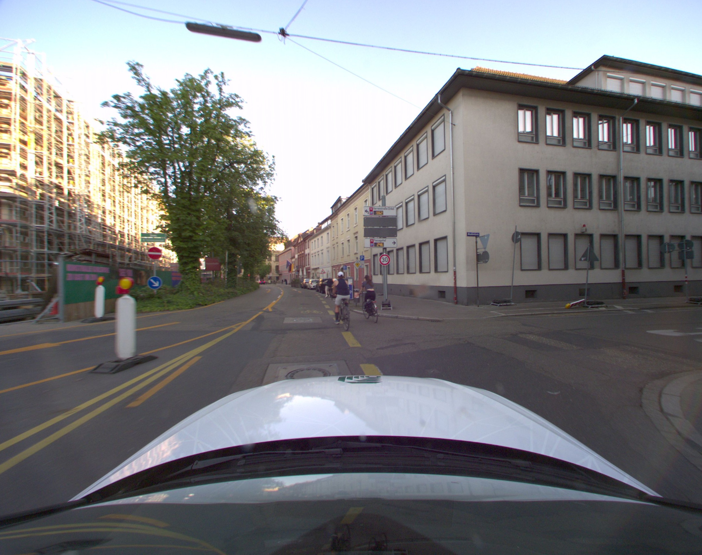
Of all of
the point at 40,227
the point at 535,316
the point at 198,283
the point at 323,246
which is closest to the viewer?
the point at 535,316

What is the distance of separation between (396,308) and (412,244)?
7.31 metres

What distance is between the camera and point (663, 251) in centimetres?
1522

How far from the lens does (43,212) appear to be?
2463 cm

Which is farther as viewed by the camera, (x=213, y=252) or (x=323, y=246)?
(x=323, y=246)

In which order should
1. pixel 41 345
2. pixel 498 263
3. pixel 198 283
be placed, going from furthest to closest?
pixel 198 283
pixel 498 263
pixel 41 345

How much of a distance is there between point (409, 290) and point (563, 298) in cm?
898

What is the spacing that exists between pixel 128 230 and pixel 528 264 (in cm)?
5568

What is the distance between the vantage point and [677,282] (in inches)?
647

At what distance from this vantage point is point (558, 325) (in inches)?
312

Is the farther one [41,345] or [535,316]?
[535,316]

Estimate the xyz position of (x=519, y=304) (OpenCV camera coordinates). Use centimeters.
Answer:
(841, 144, 1351)

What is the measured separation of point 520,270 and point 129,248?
148 feet

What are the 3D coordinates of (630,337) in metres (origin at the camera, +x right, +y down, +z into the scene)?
(6.75, 1.48, 6.45)

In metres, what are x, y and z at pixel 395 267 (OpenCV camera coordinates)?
(3.28, -0.72, 21.63)

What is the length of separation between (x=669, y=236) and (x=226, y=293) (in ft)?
96.6

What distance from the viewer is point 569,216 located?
48.5 feet

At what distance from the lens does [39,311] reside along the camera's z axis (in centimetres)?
1019

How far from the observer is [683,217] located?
16.6m

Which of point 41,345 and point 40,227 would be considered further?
point 40,227

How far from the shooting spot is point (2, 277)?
21328mm

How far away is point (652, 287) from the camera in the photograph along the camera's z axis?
16.0 meters

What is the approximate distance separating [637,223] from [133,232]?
5631 centimetres
